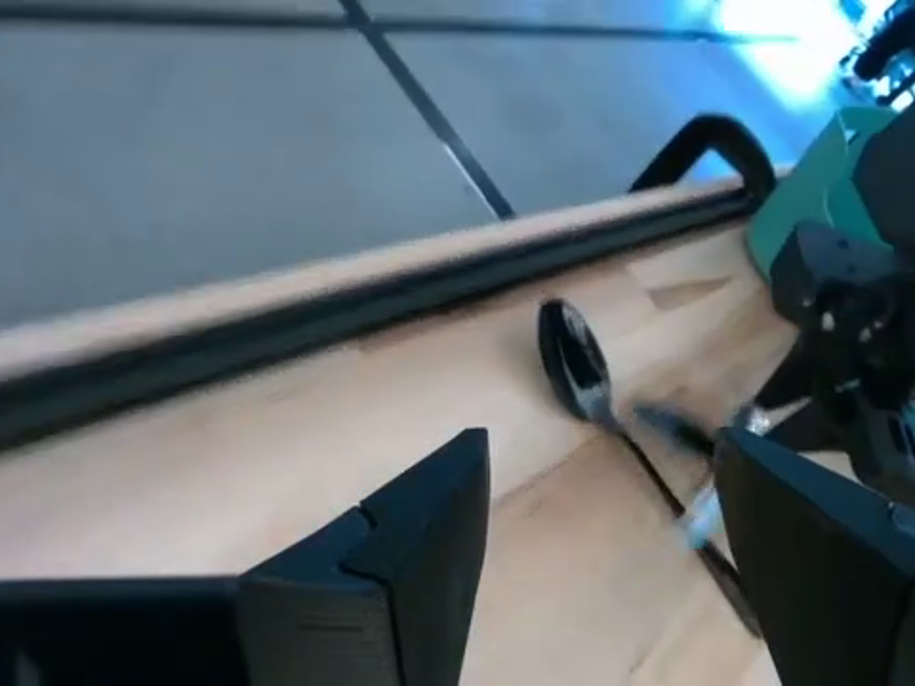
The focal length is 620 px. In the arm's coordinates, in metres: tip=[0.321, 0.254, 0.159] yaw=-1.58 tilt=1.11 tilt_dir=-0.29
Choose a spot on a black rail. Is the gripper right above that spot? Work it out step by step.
Black rail: pixel (311, 303)
Going straight down, the gripper lands at: (357, 653)
Offset right in the picture ≈ -0.052 m
Offset up in the picture ≈ 0.132 m
Picture right, in the arm's axes = (cos(yaw), sin(yaw)) = (cos(-1.58), sin(-1.58)) = (-0.009, -1.000)
Picture up, in the arm's axes = (-sin(yaw), cos(yaw)) = (1.000, -0.009)
Move = offset right × picture right + offset up × picture up = -0.052 × (-0.009, -1.000) + 0.132 × (1.000, -0.009) = (0.132, 0.051) m
New position = tip + move = (0.321, 0.254) + (0.132, 0.051) = (0.453, 0.305) m
Length of the move = √(0.132² + 0.051²) = 0.142 m
Lined up (within 0.02 m)? 0.142 ≥ 0.02, so no
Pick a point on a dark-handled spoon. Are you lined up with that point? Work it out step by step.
Dark-handled spoon: pixel (576, 353)
Going straight down, the gripper lands at: (357, 653)
Offset right in the picture ≈ 0.077 m
Offset up in the picture ≈ 0.147 m
Picture right, in the arm's axes = (cos(yaw), sin(yaw)) = (cos(-1.58), sin(-1.58)) = (-0.009, -1.000)
Picture up, in the arm's axes = (-sin(yaw), cos(yaw)) = (1.000, -0.009)
Move = offset right × picture right + offset up × picture up = 0.077 × (-0.009, -1.000) + 0.147 × (1.000, -0.009) = (0.146, -0.078) m
New position = tip + move = (0.321, 0.254) + (0.146, -0.078) = (0.467, 0.176) m
Length of the move = √(0.146² + (-0.078)²) = 0.166 m
Lined up (within 0.02 m)? 0.166 ≥ 0.02, so no
